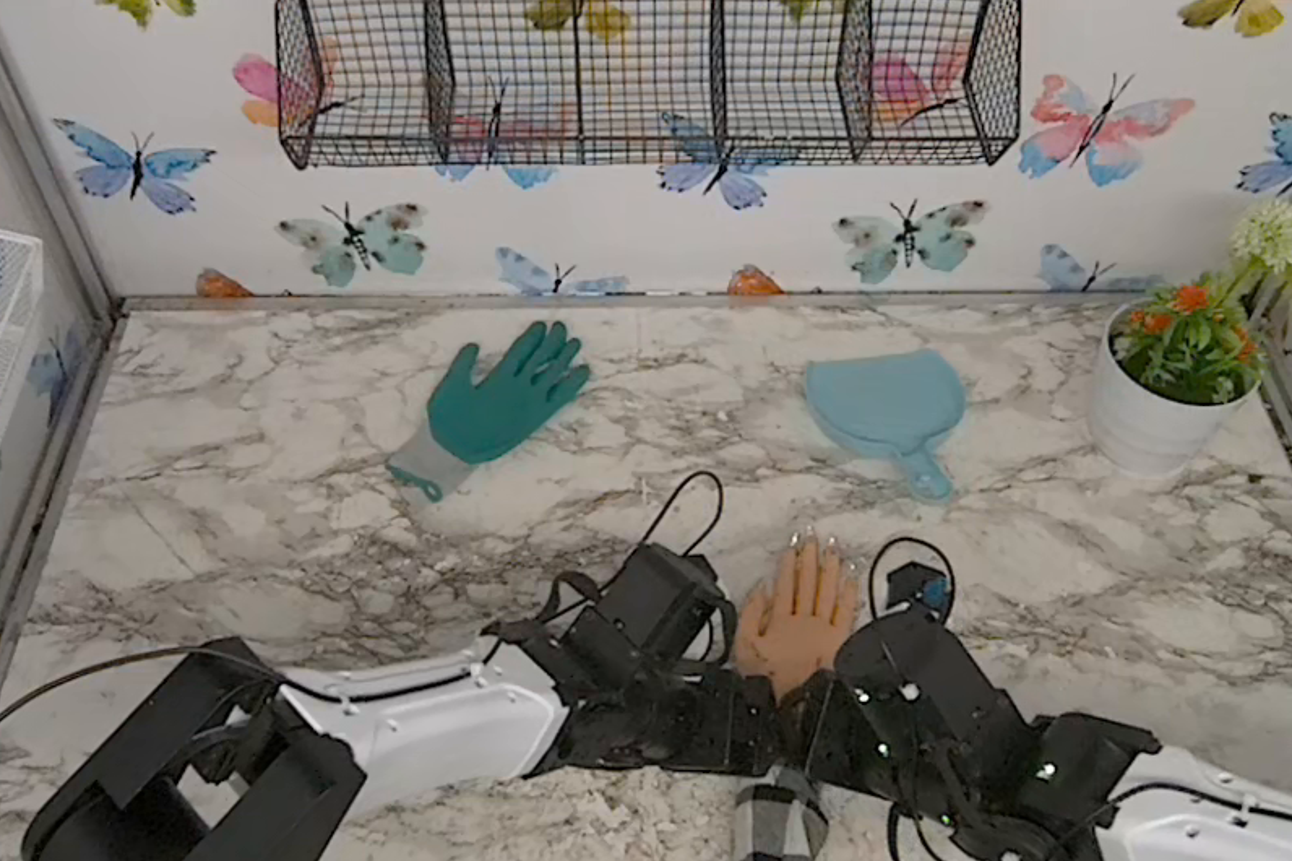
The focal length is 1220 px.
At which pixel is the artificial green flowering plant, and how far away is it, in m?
(1171, 338), 0.971 m
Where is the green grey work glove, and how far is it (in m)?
(473, 419), 1.135 m
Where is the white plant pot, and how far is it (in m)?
(1179, 389), 1.031 m
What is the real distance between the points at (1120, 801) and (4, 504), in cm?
97.1
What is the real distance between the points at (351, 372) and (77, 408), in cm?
28.2
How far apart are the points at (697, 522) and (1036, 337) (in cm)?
41.0
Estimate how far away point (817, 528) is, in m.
1.059
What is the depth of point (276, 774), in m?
0.479
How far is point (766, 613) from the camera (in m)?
0.992
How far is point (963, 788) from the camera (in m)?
0.657
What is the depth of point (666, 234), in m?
1.217
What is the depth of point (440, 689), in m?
0.588
